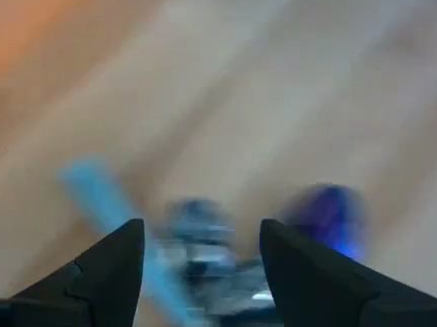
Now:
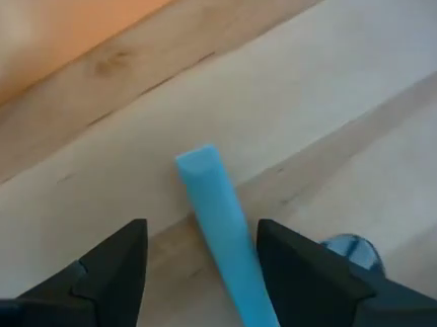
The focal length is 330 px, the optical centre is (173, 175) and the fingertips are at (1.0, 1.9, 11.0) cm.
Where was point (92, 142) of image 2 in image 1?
out of view
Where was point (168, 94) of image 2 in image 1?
[41, 126]
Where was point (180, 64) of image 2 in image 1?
[44, 100]
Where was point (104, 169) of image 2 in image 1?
[7, 195]
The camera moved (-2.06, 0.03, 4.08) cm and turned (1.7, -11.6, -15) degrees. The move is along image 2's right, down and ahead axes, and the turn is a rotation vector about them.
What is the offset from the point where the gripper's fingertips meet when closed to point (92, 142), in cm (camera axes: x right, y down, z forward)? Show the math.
Match in image 1: out of view, so can't triangulate
Depth ≈ 11.8 cm
Right of the camera = (x - centre x) * depth / focal length = (92 - 173) * 11.8 / 330 = -2.9 cm
Down from the camera = (y - centre y) * depth / focal length = (142 - 175) * 11.8 / 330 = -1.2 cm
Offset = (right, down, depth) - fingertips = (-2.9, -1.2, 11.8) - (1.0, 1.9, 11.0) = (-3.9, -3.1, 0.8) cm
Between the fingers? no
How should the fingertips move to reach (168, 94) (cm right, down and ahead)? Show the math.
Match in image 1: (41, 126)
Lens distortion: small
Without the rotation = (41, 126) rotated by (-1.7, 11.6, 15) degrees = (128, 116)
Disparity in x = 128 - 168 = -40 px
Pixels from centre = 128 - 173 = -45 px
Depth = (focal length * move right - pixels from centre * move ahead) / disparity = (330 * (-2.06) - (-45) * 4.08) / (-40) = (-679.8 - (-183.6)) / (-40) = -496.2 / (-40) = 12.4 cm
Right of the camera = (x - centre x) * depth / focal length = (168 - 173) * 12.4 / 330 = -0.2 cm
Down from the camera = (y - centre y) * depth / focal length = (94 - 175) * 12.4 / 330 = -3.0 cm
Offset = (right, down, depth) - fingertips = (-0.2, -3.0, 12.4) - (1.0, 1.9, 11.0) = (-1.2, -4.9, 1.4) cm
Between the fingers? no
